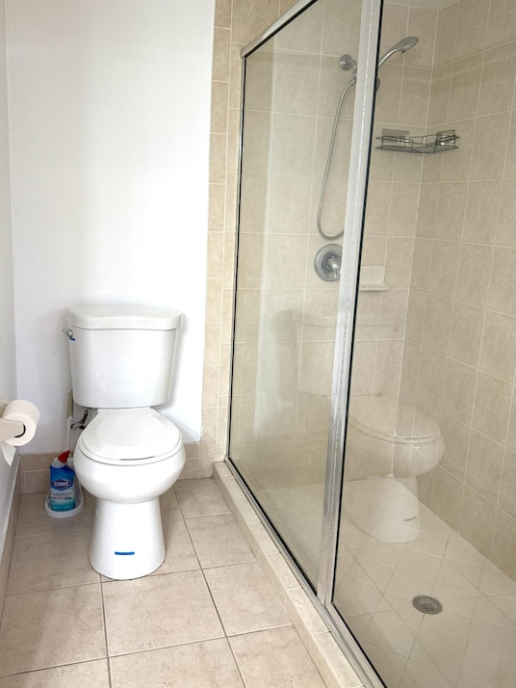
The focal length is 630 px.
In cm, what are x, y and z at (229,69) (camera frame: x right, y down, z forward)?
(-12, -111, 251)

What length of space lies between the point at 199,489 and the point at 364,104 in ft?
5.86

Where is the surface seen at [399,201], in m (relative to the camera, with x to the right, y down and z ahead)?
(0.35, -0.35, 1.52)

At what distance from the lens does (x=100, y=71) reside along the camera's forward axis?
2372 millimetres

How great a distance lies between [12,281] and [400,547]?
1722 mm

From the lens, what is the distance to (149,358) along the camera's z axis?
244 centimetres

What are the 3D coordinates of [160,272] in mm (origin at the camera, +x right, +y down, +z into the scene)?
(-410, -301, 2619)

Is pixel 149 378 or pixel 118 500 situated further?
pixel 149 378

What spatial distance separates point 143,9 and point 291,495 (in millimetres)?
1906

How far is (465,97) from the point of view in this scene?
4.41 feet

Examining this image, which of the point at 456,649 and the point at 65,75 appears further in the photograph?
the point at 65,75

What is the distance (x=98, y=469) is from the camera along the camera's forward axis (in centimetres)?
201

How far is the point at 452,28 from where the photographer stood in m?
1.37

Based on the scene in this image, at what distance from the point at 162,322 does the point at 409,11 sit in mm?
1397

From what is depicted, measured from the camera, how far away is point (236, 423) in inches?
109

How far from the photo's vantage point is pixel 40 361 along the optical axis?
100 inches

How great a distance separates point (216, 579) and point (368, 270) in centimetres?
119

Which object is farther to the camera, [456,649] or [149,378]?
[149,378]

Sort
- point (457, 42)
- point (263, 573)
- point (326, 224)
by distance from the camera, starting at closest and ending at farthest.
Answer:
point (457, 42) < point (326, 224) < point (263, 573)

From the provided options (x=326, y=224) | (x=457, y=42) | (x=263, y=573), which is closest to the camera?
(x=457, y=42)

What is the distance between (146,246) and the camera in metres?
2.58

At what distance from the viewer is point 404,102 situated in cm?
147

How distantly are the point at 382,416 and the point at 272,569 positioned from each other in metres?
0.76
